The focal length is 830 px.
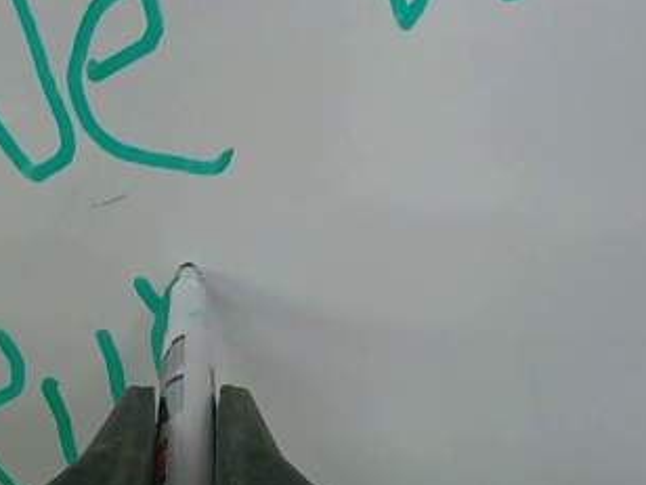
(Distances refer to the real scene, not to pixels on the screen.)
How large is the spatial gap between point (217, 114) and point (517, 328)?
0.087 metres

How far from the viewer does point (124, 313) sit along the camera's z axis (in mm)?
180

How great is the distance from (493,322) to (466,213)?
0.028m

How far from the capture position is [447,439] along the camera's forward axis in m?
0.206

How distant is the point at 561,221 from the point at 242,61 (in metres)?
0.080

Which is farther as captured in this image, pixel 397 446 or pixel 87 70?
pixel 397 446

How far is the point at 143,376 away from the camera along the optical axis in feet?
0.609

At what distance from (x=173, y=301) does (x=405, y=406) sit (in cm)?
6.6

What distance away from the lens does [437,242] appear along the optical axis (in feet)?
0.617

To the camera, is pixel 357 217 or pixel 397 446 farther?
pixel 397 446

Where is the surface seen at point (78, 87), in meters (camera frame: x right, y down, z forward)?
(-0.049, -0.031, 0.162)

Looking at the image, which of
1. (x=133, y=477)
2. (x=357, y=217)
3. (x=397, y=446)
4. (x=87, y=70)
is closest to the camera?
(x=133, y=477)

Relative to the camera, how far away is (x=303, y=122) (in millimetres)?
173

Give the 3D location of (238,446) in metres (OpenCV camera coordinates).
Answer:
(-0.012, 0.028, 0.112)

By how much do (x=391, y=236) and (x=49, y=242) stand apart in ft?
0.244

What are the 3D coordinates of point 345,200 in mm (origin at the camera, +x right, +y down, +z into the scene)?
(4, -9, 181)

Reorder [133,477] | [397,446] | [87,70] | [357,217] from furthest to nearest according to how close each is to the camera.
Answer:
1. [397,446]
2. [357,217]
3. [87,70]
4. [133,477]

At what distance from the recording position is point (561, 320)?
0.200 meters

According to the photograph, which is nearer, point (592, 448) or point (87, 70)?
point (87, 70)

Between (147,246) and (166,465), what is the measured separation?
2.72 inches

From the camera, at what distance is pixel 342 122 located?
0.175 meters

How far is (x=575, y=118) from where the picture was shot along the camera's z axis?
0.607 feet

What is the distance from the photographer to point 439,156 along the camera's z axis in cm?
18.1
